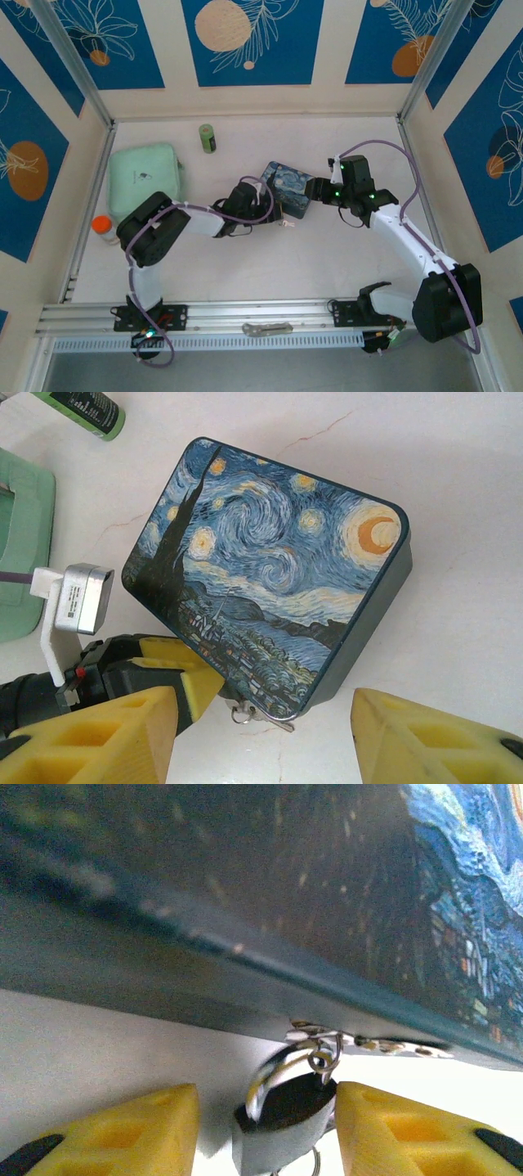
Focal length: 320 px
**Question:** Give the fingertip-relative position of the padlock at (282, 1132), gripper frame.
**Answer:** 0.4 centimeters right, 0.3 centimeters down and 0.9 centimeters back.

